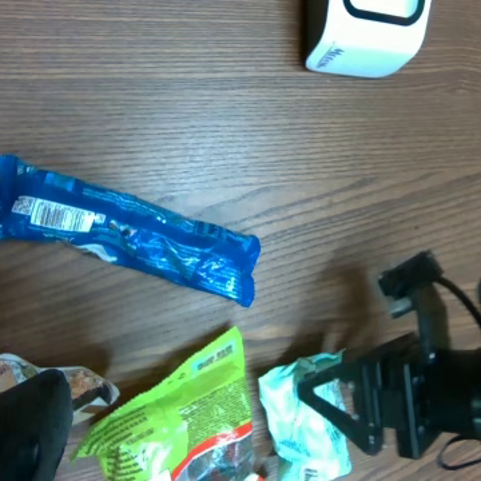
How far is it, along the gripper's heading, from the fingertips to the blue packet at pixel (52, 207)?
The blue packet at pixel (52, 207): 19.5 centimeters.

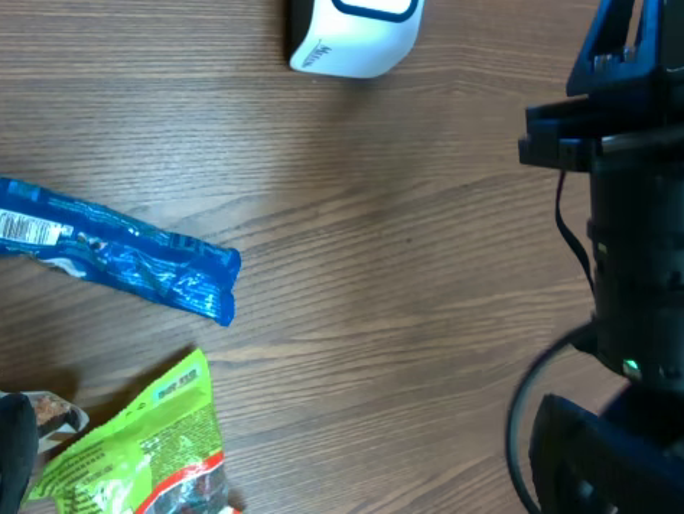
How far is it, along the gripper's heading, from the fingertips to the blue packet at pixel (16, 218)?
The blue packet at pixel (16, 218): 19.5 centimeters.

